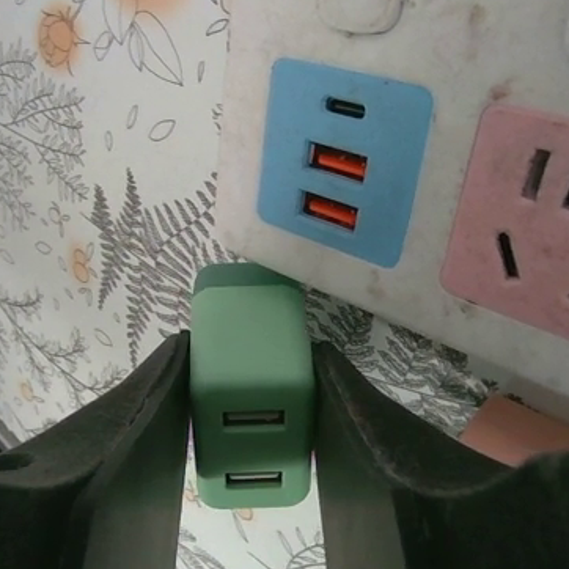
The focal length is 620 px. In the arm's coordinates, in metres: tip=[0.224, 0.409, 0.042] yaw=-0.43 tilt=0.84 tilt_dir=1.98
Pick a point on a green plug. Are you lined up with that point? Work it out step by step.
Green plug: at (252, 401)
Where the gripper would land if it went straight down: (318, 315)
Error right in the image ≈ 0.017 m (as if seen from straight overhead; perspective puts the point's pixel left of the landing spot)
Error up in the image ≈ 0.001 m
Image right, in the arm's axes = (cos(yaw), sin(yaw)) = (cos(-0.43), sin(-0.43)) = (0.909, -0.417)
Image up, in the arm's axes = (-sin(yaw), cos(yaw)) = (0.417, 0.909)
Move = error right · image right + error up · image up = 0.017 · (0.909, -0.417) + 0.001 · (0.417, 0.909) = (0.016, -0.006) m
New position = tip + move = (0.224, 0.409) + (0.016, -0.006) = (0.240, 0.403) m
Distance to move = √(0.016² + (-0.006)²) = 0.017 m
Lined up (within 0.02 m)? 0.017 < 0.02, so yes
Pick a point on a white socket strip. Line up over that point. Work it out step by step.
White socket strip: at (491, 40)
Where the gripper would land if it went straight down: (318, 315)
Error right in the image ≈ 0.050 m
Error up in the image ≈ 0.070 m
Image right, in the arm's axes = (cos(yaw), sin(yaw)) = (cos(-0.43), sin(-0.43)) = (0.909, -0.417)
Image up, in the arm's axes = (-sin(yaw), cos(yaw)) = (0.417, 0.909)
Move = error right · image right + error up · image up = 0.050 · (0.909, -0.417) + 0.070 · (0.417, 0.909) = (0.075, 0.043) m
New position = tip + move = (0.224, 0.409) + (0.075, 0.043) = (0.299, 0.452) m
Distance to move = √(0.075² + 0.043²) = 0.086 m
Lined up to begin with (within 0.02 m)? 0.086 ≥ 0.02, so no
